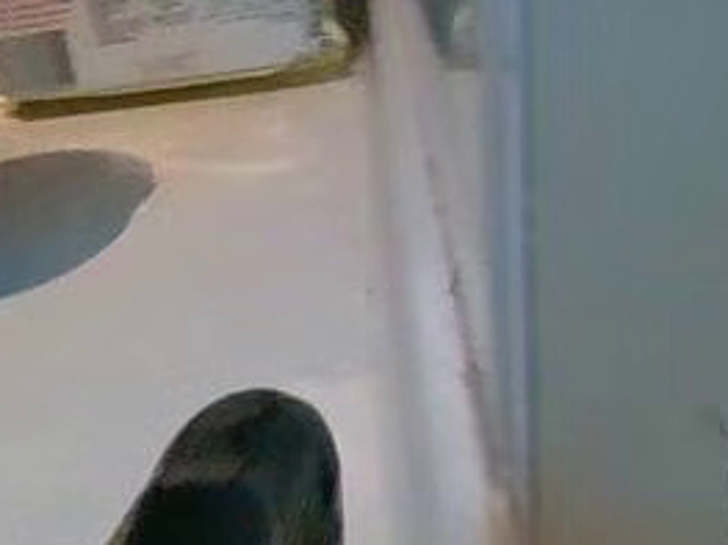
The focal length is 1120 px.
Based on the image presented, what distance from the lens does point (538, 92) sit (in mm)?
114

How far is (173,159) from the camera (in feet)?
1.28

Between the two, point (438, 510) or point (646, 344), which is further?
point (438, 510)

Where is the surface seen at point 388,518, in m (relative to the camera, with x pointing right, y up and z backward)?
(0.005, -0.046, -0.203)

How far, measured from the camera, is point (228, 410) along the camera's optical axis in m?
0.10

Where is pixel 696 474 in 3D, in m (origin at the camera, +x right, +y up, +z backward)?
(0.041, -0.025, -0.134)

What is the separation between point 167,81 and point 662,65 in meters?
0.35

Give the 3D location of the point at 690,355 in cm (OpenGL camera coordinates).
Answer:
(3.8, -1.0, -12.7)

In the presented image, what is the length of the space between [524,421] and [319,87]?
318 mm

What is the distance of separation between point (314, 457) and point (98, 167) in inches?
12.33

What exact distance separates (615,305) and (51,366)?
0.610 feet

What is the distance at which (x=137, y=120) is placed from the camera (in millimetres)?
431

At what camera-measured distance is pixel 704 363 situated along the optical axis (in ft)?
0.42

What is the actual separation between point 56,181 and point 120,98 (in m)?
0.08

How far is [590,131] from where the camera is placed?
11.6cm

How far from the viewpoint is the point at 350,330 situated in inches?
10.77

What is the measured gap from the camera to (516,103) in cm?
11.5

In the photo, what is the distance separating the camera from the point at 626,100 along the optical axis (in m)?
0.11

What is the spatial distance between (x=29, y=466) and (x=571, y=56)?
0.17m
